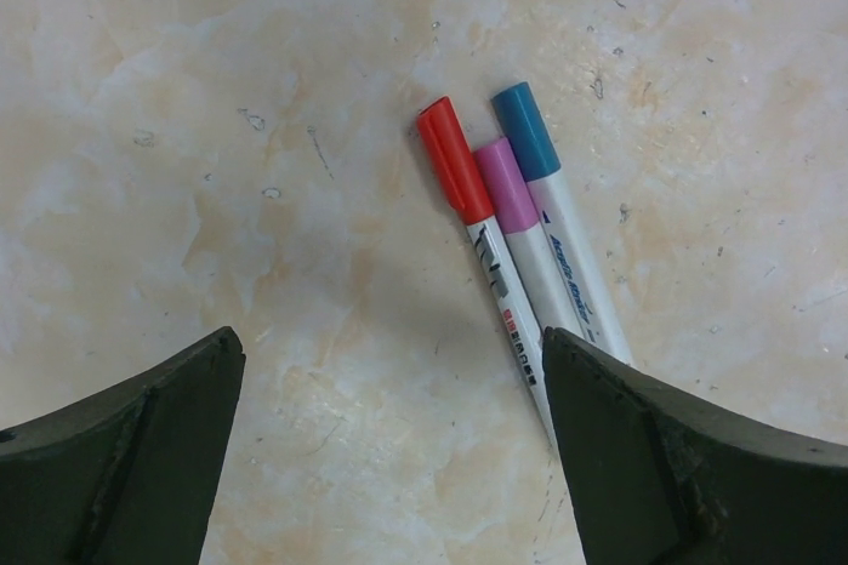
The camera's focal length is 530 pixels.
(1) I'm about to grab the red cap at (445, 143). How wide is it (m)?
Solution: 0.012
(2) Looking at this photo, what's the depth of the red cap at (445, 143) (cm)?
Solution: 16.7
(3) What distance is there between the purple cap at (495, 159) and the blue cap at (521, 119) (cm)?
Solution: 1.5
